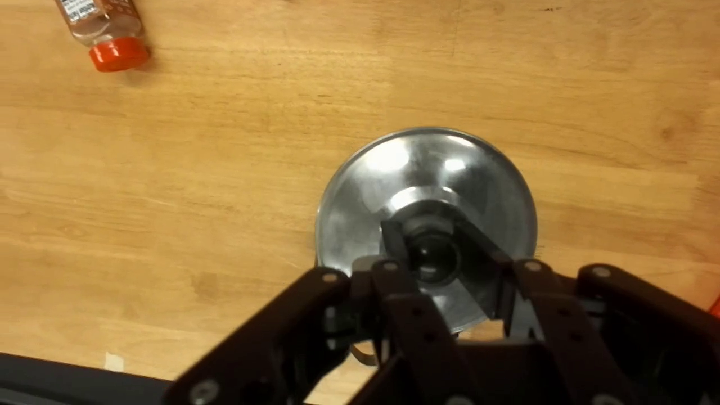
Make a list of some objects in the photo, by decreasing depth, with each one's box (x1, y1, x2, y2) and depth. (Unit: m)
1. red object: [89, 37, 149, 72], 0.349 m
2. spice bottle: [56, 0, 149, 72], 0.342 m

